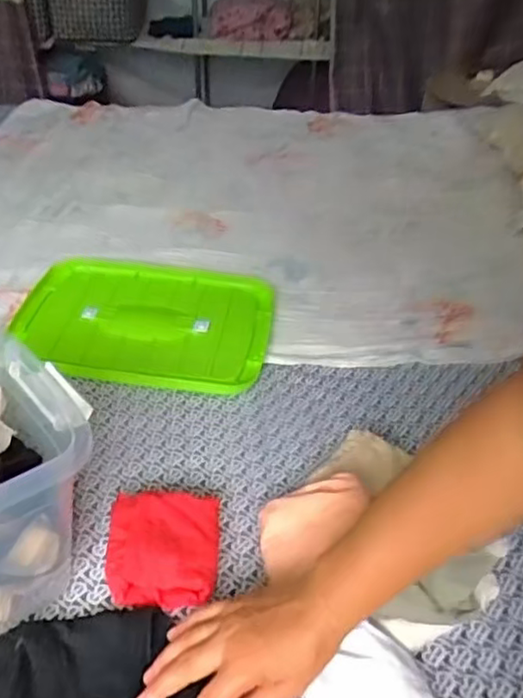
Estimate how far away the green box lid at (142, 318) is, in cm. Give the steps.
Opposite edges: (18, 308), (269, 340)
True size: about 35.4 cm
Apparent size = sqrt((269 - 18)^2 + (340 - 308)^2) = 253 px
Focal length: about 660 px
Distance from the camera = focal length * true size / apparent size = 660 * 35.4 / 253 = 92.3 cm
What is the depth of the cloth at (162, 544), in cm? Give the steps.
Opposite edges: (169, 490), (169, 612)
True size: about 11.1 cm
Apparent size = 612 - 490 = 122 px
Distance from the camera = focal length * true size / apparent size = 660 * 11.1 / 122 = 60.0 cm
